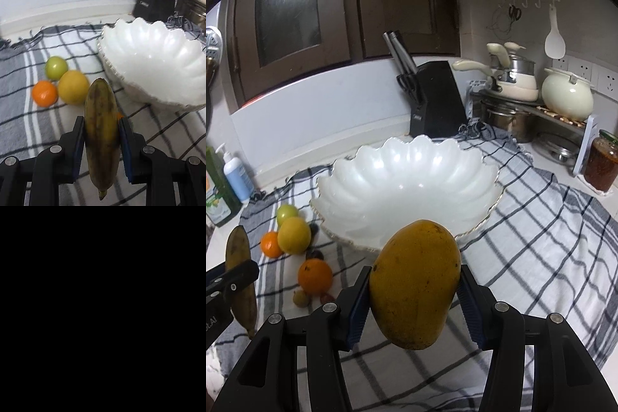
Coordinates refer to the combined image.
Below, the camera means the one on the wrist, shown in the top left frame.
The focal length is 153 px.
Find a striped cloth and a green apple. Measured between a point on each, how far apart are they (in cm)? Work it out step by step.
Striped cloth: at (9, 112), depth ≈ 23.6 cm
Green apple: at (56, 68), depth ≈ 27.1 cm
Difference in the image plane ≈ 11.5 cm
Depth difference = 27.1 − 23.6 = 3.5 cm
Distance = √(difference in the image plane² + depth difference²) = √(11.5² + 3.5²) = 12.0 cm
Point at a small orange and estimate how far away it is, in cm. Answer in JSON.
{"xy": [44, 93], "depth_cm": 23.7}
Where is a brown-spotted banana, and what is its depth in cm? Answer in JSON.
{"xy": [101, 129], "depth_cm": 9.9}
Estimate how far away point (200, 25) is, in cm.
51.4
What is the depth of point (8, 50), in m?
0.333
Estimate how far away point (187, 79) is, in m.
0.328
